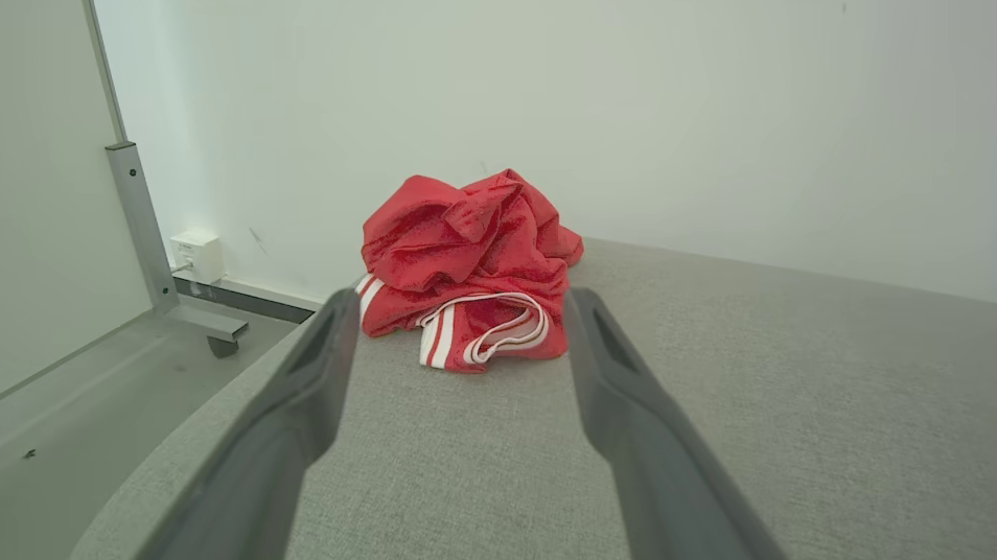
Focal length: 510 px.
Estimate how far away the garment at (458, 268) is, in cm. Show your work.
Real span ≈ 14.9 cm
Endpoints: (363, 257), (569, 281)
Span in pixels = √((569 − 363)² + (281 − 257)²) = 207 px
Distance = focal length × real span / span in pixels = 510 × 14.9 / 207 = 36.7 cm
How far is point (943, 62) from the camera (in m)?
0.50
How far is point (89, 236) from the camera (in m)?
0.79
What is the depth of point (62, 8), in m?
0.70
